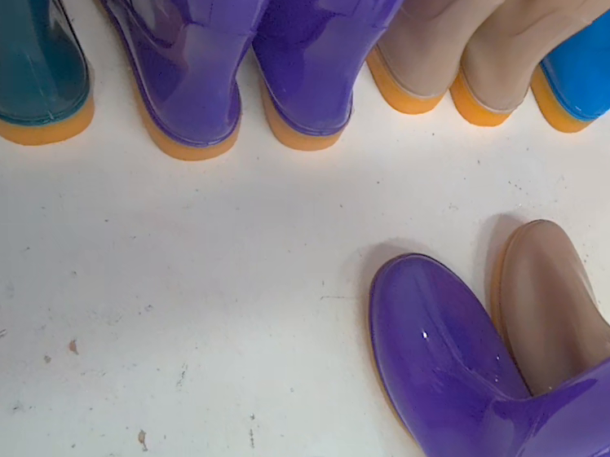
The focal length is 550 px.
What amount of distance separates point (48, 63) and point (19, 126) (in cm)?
5.4

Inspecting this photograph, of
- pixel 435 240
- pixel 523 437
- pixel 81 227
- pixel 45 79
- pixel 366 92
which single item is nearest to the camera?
pixel 523 437

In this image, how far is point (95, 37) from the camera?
45.5 centimetres

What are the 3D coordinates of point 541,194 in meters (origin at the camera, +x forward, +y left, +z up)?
(0.463, -0.211, 0.028)

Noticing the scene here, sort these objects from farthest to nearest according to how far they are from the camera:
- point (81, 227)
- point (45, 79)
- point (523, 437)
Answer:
point (81, 227) → point (45, 79) → point (523, 437)

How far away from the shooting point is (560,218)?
1.498 ft

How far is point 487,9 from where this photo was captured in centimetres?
34.8

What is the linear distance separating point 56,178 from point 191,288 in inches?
4.10

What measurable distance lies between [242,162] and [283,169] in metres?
0.028

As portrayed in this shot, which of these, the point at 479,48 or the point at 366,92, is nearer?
the point at 479,48

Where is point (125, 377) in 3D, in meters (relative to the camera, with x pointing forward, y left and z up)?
(0.375, 0.093, -0.078)

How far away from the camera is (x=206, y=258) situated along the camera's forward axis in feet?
1.331

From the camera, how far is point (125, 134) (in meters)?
0.430

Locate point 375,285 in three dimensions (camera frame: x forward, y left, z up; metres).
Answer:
(0.385, -0.050, -0.036)

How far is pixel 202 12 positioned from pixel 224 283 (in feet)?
0.577

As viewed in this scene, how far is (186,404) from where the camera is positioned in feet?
1.222

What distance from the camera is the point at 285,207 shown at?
0.425 metres

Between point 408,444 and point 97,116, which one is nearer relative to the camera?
point 408,444

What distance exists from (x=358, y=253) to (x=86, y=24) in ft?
0.808

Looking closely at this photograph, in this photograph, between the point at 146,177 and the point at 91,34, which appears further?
the point at 91,34

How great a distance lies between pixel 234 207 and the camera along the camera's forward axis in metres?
0.421

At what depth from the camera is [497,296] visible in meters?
0.420

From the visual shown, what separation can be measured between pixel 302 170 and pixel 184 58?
0.137 m
